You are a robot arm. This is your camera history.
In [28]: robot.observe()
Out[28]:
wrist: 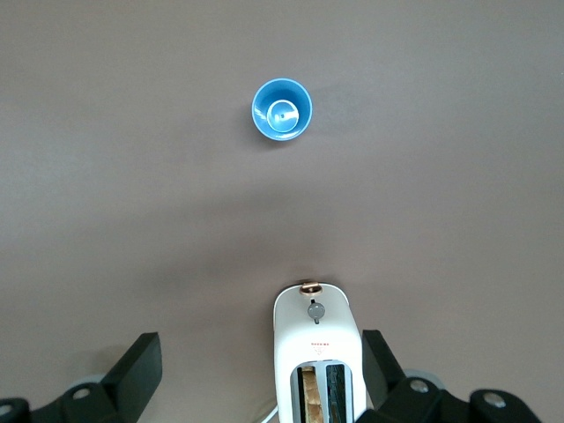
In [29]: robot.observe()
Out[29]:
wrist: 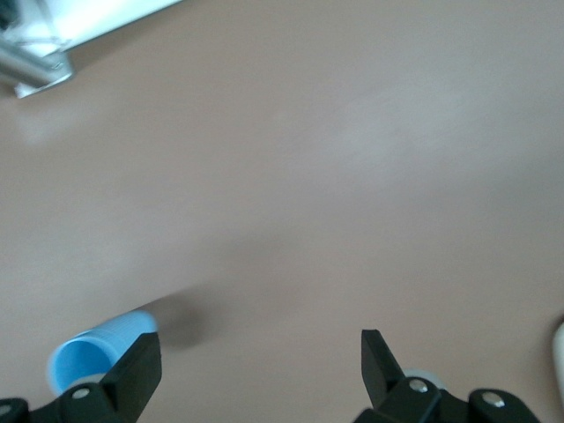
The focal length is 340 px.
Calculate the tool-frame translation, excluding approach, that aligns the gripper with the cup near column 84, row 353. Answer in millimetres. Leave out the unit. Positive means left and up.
[229, -138]
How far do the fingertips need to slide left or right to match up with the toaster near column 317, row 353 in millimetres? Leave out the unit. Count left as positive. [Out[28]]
-61
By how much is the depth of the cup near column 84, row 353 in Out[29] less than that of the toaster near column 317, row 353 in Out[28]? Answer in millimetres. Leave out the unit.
71
